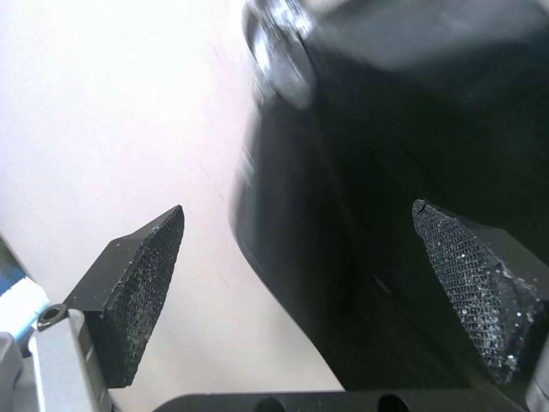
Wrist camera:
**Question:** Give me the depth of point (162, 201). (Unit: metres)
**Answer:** 0.559

